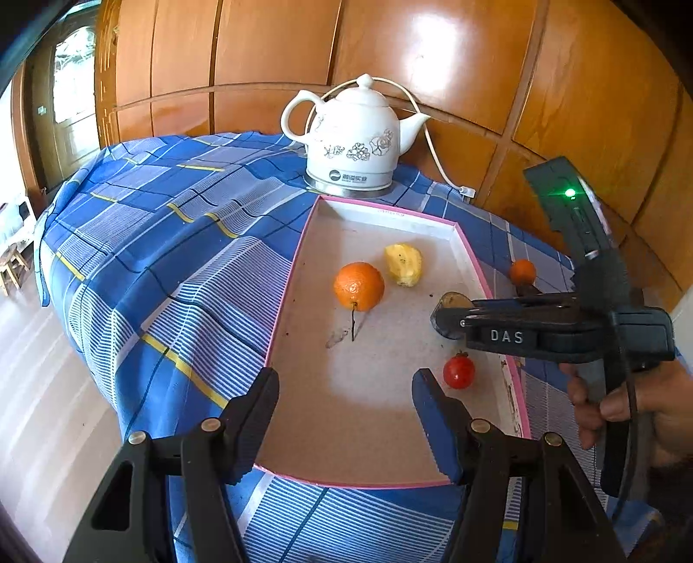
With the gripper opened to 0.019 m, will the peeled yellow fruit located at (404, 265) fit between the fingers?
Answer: No.
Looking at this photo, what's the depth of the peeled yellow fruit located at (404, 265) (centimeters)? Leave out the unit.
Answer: 25.3
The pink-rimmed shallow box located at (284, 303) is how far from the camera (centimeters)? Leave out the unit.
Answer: 19.8
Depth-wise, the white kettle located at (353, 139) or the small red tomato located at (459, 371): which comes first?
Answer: small red tomato
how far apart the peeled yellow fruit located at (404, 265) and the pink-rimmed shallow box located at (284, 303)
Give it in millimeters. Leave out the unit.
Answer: 123
